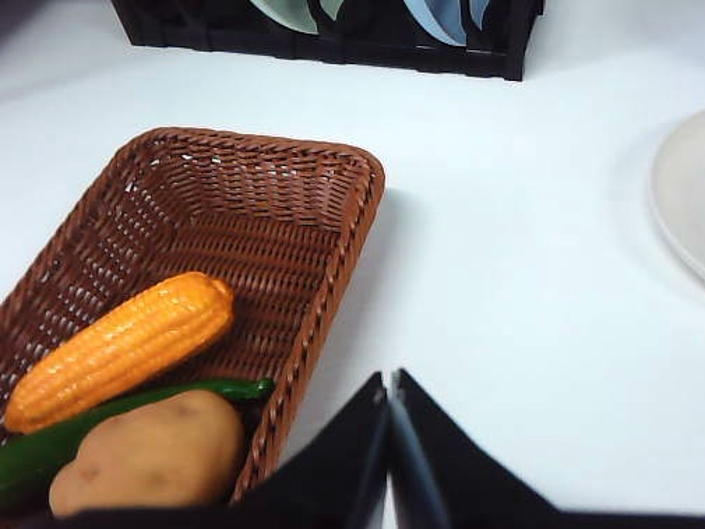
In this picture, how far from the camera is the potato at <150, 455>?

About 0.29 m.

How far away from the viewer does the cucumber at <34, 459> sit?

About 0.31 m.

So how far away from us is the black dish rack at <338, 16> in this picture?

About 0.60 m.

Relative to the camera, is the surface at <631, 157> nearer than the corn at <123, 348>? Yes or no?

No.

